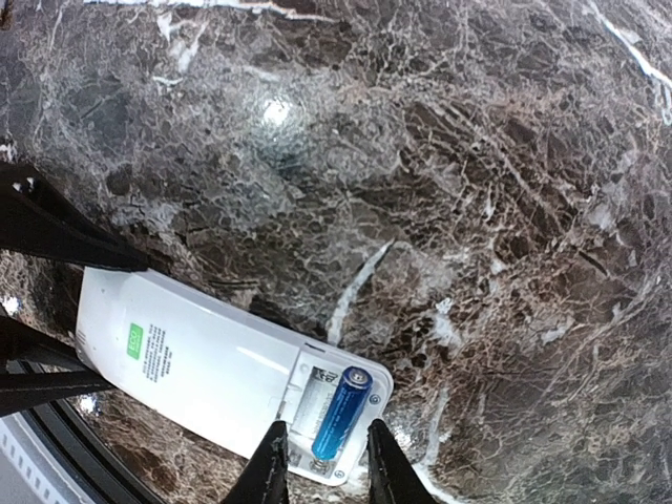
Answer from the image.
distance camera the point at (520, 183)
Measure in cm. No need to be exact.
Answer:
I'd say 12 centimeters.
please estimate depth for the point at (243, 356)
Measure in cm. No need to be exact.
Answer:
I'd say 12 centimeters.
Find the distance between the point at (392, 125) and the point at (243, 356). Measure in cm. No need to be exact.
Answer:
Just about 10 centimeters.
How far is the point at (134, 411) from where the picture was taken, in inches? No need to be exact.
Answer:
Somewhere near 6 inches.
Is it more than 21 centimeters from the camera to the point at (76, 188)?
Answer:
nope
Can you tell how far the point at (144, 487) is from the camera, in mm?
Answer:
Looks like 153 millimeters.
